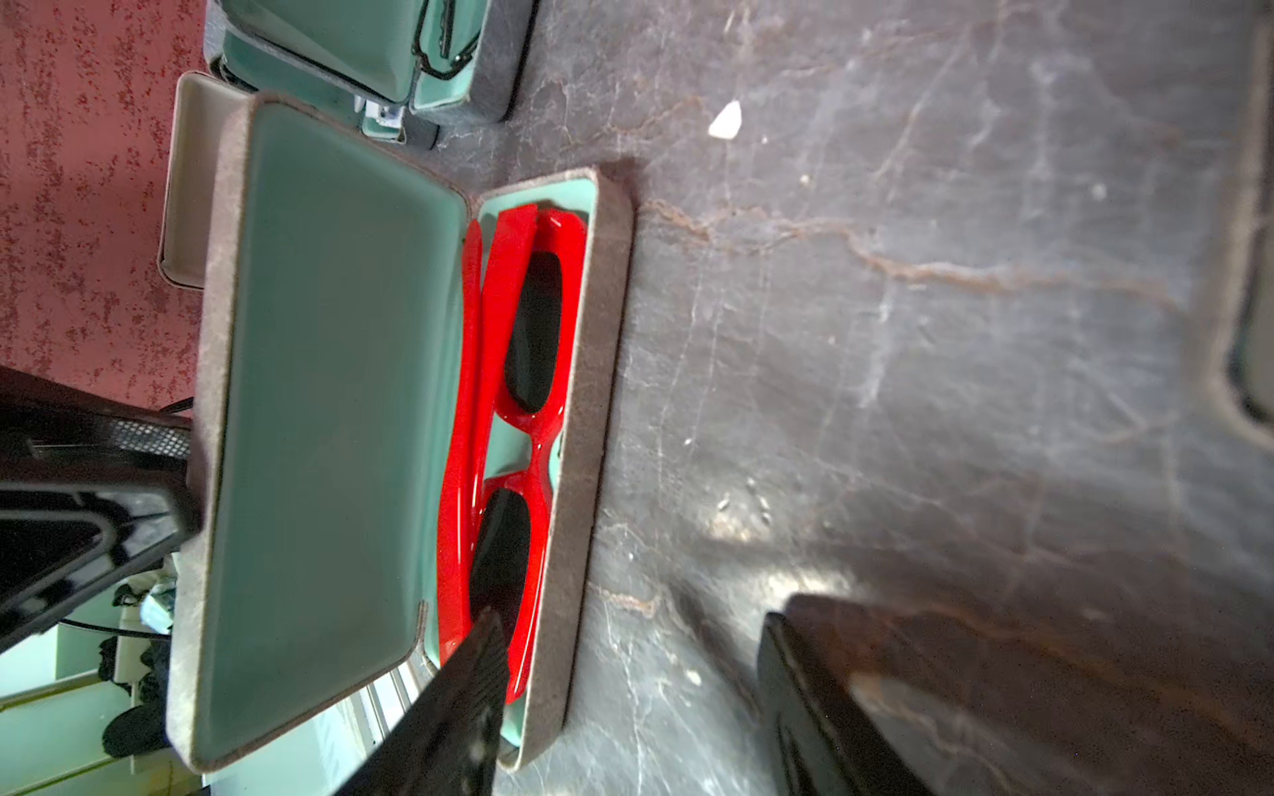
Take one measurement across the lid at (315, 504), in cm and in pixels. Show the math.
True span ≈ 16.5 cm
Endpoints: (296, 723), (349, 131)
Span in pixels = √((349 - 296)² + (723 - 131)²) = 594 px
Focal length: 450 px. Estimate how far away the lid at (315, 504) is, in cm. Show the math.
Distance from the camera = focal length × true span / span in pixels = 450 × 16.5 / 594 = 12.5 cm
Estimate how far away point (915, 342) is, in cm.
8.3
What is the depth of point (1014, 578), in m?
0.072
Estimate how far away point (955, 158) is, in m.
0.080
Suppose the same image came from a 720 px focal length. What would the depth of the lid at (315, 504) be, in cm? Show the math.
Distance from the camera = focal length × true span / span in pixels = 720 × 16.5 / 594 = 20.0 cm
